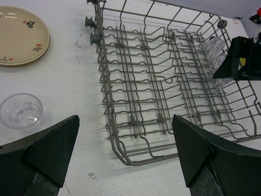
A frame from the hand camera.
the depth at the round beige plate at <20, 34>, in millimeters? Answer: about 360mm
Find the distance between the round beige plate at <20, 34> and the spot at pixel <23, 122>. Give it in millimeters. Answer: about 202mm
hey which is further back, the spot at pixel <9, 77> or the spot at pixel <74, 37> Answer: the spot at pixel <74, 37>
Tell me the distance from the camera to the spot at pixel <160, 98>. Give it in millimeters. Answer: about 451mm
Which lies at the greater depth: the spot at pixel <190, 134> or the spot at pixel <23, 122>? Answer: the spot at pixel <23, 122>
